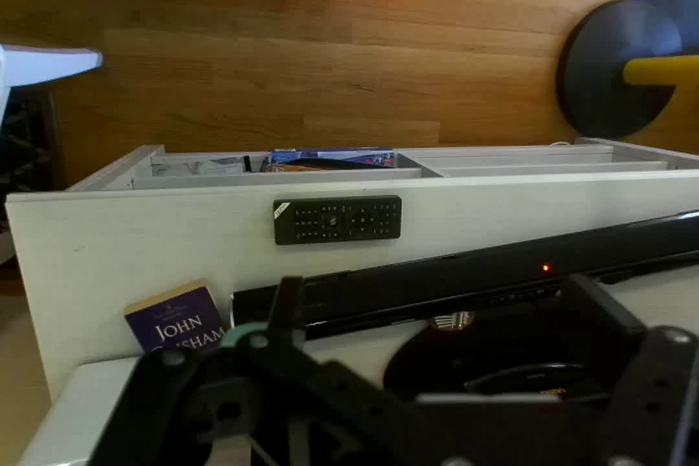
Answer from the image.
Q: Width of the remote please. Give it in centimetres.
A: Approx. 5.6 centimeters.
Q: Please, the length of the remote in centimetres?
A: Approx. 15.9 centimeters.
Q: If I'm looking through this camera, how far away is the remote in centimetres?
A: Approx. 58.4 centimeters.
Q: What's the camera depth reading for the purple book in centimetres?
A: Approx. 58.5 centimeters.
